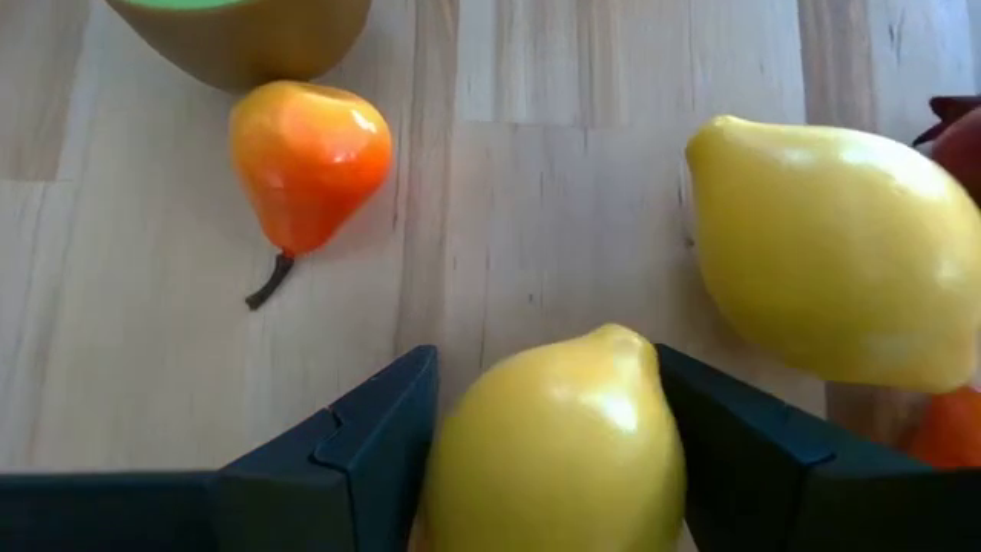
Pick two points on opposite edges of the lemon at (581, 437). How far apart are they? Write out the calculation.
Physical span ~ 3.9 cm
Edges: (437, 437), (679, 437)
Apparent span = 679 - 437 = 242 px
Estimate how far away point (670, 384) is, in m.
0.090
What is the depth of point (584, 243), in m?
0.115
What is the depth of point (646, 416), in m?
0.076
